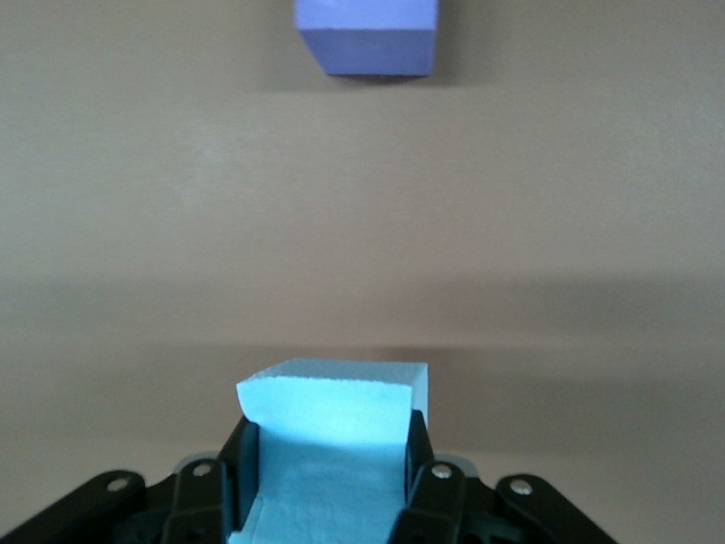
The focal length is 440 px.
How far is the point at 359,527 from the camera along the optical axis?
0.411ft

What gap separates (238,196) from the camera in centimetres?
26.0

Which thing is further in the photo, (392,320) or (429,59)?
(392,320)

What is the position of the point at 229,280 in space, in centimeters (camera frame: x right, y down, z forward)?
(-8.3, 0.4, 26.7)

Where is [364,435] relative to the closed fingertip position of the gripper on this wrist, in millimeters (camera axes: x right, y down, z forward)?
(10, -11, -33)

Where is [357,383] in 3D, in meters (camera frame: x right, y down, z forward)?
(-0.002, 0.033, 0.132)

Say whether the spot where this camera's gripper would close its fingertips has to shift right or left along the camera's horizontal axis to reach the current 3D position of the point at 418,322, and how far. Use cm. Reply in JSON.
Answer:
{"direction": "right", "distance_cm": 4.2}

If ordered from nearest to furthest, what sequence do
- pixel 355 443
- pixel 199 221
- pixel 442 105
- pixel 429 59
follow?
pixel 355 443 → pixel 429 59 → pixel 442 105 → pixel 199 221

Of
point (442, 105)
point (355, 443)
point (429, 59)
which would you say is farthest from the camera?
point (442, 105)

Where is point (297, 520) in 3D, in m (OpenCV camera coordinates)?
(-0.020, 0.072, 0.128)

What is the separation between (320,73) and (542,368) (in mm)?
212

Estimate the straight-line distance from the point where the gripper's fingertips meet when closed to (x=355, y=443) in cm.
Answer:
3.4

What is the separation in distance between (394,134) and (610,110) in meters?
0.115

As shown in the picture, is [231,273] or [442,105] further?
[231,273]

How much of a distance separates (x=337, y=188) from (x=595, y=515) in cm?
25.0

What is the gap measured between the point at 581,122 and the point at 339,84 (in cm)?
13.4

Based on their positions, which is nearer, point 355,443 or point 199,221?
point 355,443

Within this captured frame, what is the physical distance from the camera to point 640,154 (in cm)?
23.3

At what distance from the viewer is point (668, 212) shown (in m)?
0.236

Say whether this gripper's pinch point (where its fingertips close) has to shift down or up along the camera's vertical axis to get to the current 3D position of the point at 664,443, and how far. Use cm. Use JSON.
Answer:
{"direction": "down", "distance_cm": 3.9}

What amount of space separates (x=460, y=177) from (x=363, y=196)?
0.183 feet

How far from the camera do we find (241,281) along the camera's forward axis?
10.49 inches

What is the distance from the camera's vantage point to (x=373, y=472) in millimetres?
131

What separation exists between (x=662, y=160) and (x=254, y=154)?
0.225 metres

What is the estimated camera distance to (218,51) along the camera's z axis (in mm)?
249

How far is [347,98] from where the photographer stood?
24.5cm

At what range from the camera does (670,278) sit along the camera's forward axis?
9.46 inches
